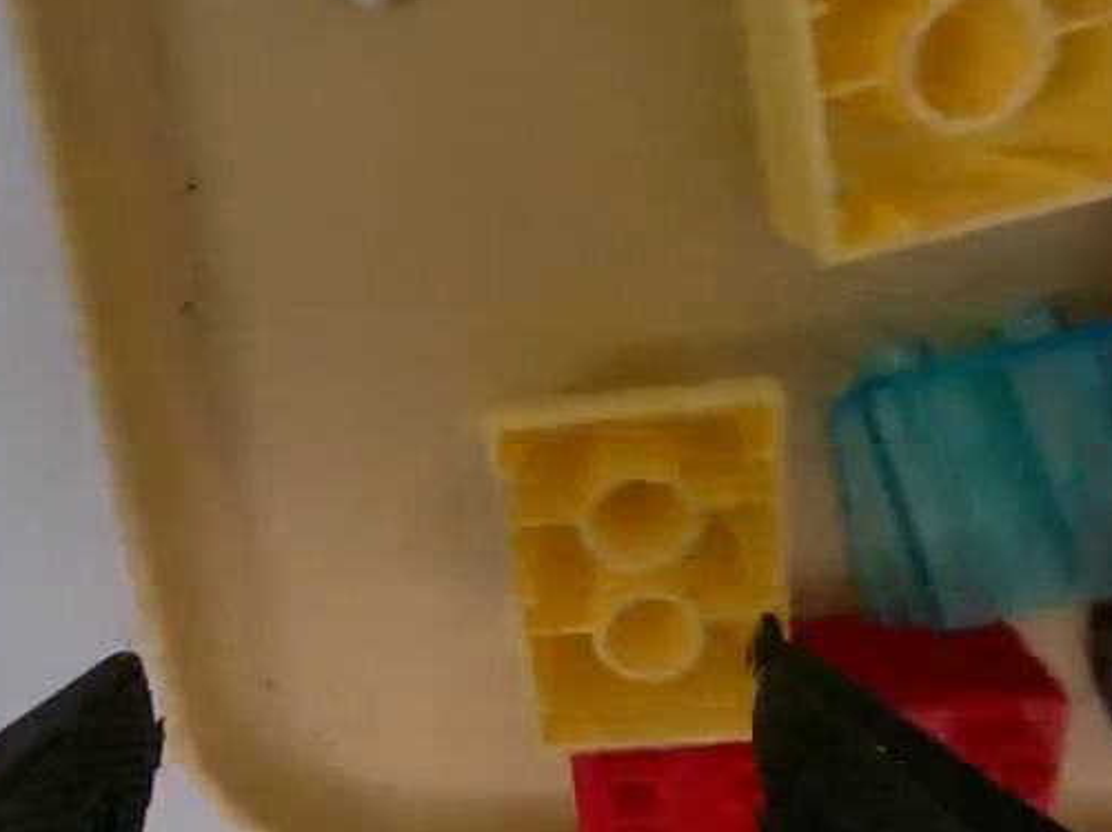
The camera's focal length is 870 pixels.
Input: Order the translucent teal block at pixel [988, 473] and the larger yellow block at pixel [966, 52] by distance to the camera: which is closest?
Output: larger yellow block
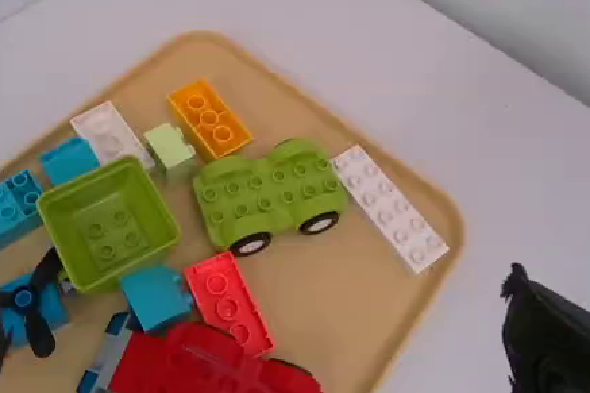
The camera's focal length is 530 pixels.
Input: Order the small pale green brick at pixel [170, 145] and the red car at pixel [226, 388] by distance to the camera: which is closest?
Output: red car
